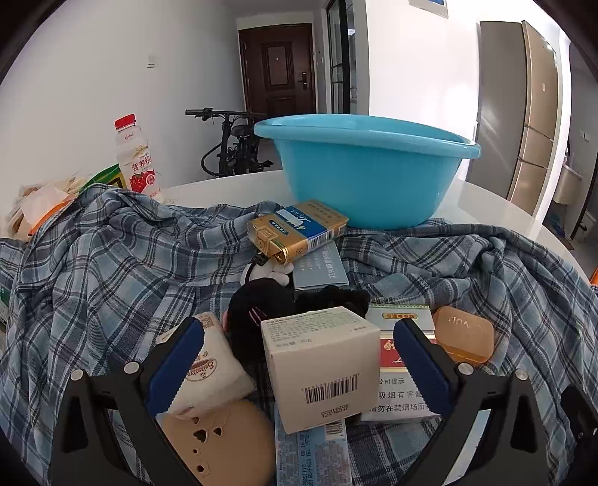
The real-world distance between the drink bottle located at (134,157) and the white pouch located at (209,370) is approximately 373 mm.
The real-world distance between the orange case located at (461,338) and the spot at (259,428) is approximately 156 mm.
The real-world distance between the black plush located at (258,310) and the spot at (168,148) is approximately 1417 mm.
The real-world distance between the white barcoded box located at (321,366) and the spot at (270,106) is approximately 4225 mm.
The real-world distance between the red cigarette pack located at (396,374) and the plaid shirt located at (112,269) is approximately 270 mm.
The real-world distance between the gold-blue pack located at (295,230) and the blue basin located at (370,168) is approximately 88 mm.
